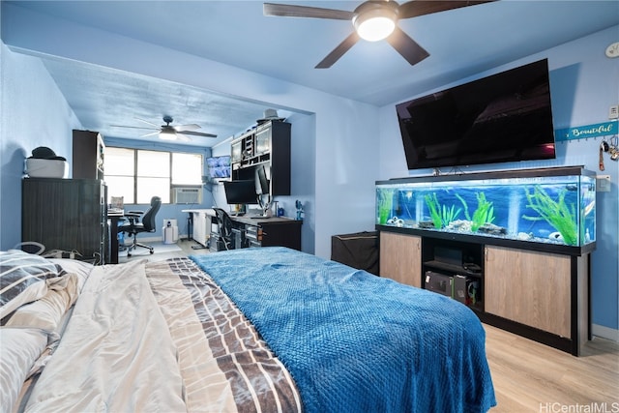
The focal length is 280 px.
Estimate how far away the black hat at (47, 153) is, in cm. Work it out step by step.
Endpoints: (29, 157), (66, 159)
Actual size ~ 31.2 cm
Apparent size = sqrt((66 - 29)**2 + (159 - 157)**2) = 37 px
Distance from the camera = focal length * actual size / apparent size = 280 * 31.2 / 37 = 236.1 cm
